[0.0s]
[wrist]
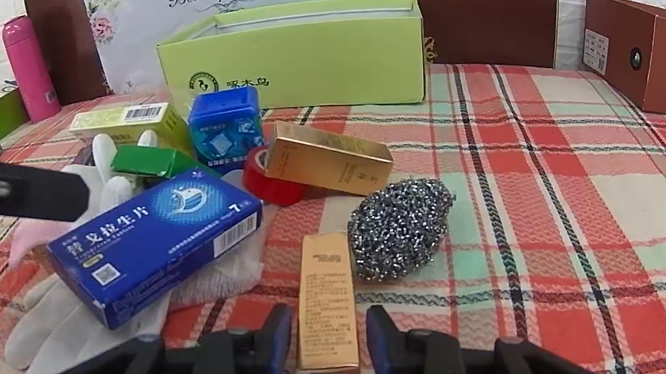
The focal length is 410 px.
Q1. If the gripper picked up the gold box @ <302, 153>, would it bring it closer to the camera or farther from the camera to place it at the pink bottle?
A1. farther

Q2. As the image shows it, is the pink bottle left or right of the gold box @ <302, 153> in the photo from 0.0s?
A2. left

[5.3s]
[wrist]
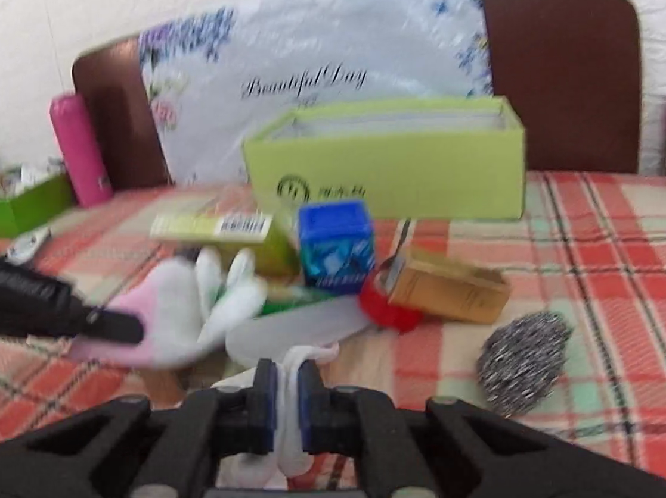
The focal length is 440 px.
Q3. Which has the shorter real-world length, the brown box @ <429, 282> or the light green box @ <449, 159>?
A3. the brown box

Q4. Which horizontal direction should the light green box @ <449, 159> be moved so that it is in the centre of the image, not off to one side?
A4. left

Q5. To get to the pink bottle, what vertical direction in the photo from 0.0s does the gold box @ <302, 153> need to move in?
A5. up

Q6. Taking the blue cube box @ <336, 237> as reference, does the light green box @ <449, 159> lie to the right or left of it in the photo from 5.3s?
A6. right

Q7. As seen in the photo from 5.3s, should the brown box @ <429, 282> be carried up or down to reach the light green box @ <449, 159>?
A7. up

